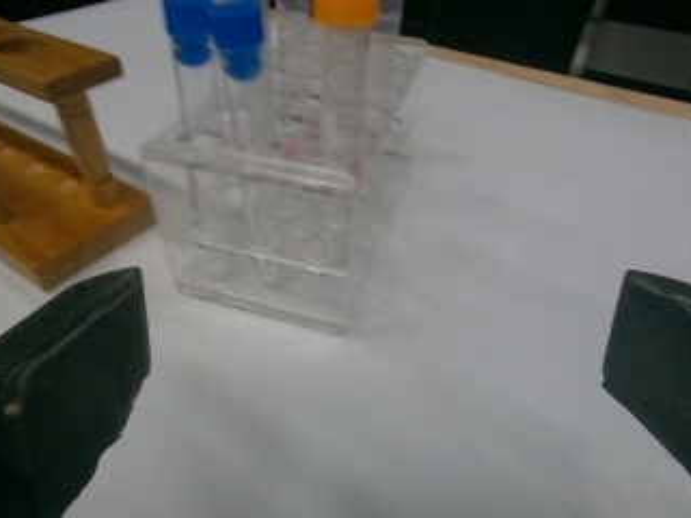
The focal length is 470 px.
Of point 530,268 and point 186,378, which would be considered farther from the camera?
point 530,268

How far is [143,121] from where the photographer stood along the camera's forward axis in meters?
0.333

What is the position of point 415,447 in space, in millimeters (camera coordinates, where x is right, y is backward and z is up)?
(23, -159, -64)

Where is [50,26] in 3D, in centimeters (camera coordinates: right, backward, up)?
(-32.2, -49.7, 25.4)

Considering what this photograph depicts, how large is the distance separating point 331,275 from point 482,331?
72 mm

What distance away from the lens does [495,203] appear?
274mm

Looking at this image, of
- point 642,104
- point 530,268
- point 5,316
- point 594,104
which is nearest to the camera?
point 5,316

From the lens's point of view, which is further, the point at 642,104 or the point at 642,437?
the point at 642,104

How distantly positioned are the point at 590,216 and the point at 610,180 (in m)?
0.049

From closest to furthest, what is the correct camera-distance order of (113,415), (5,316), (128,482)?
1. (113,415)
2. (128,482)
3. (5,316)

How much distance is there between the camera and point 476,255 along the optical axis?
237mm

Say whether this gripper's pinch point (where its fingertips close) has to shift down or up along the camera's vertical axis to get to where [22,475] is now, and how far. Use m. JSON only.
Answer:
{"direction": "down", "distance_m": 0.020}

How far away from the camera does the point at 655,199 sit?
0.283 m

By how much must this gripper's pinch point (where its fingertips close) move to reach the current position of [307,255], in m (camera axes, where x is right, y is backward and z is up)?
(-0.019, -0.061, 0.008)

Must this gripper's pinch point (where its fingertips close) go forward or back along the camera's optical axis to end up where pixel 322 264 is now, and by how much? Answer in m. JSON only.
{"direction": "forward", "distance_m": 0.062}

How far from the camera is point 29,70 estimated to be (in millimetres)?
177

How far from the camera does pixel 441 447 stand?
0.159 m

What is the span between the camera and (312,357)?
18.5 centimetres

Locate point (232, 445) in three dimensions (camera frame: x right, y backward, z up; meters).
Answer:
(-0.038, -0.156, -0.063)

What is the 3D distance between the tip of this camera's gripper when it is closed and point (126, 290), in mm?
55

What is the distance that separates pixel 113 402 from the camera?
7.2 cm

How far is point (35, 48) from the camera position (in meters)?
0.198

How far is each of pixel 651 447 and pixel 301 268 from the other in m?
0.136

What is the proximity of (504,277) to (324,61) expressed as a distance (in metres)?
0.130

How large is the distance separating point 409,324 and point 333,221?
0.213 ft

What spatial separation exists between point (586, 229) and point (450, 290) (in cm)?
9.6

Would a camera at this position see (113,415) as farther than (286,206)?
No
